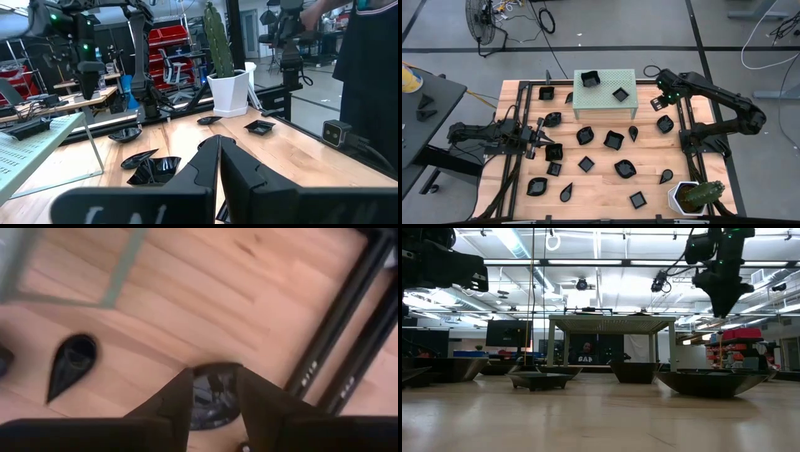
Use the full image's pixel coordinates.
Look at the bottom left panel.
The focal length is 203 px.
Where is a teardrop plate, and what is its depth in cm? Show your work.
Location: (71, 365)
Edges: (55, 353), (78, 380)
Span in pixels = sqrt((78 - 55)**2 + (380 - 353)**2) = 35 px
Real span ~ 4.4 cm
Distance = focal length * real span / span in pixels = 203 * 4.4 / 35 = 25.5 cm
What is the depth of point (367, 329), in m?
0.24
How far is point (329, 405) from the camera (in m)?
0.25
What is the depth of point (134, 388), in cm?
26.6
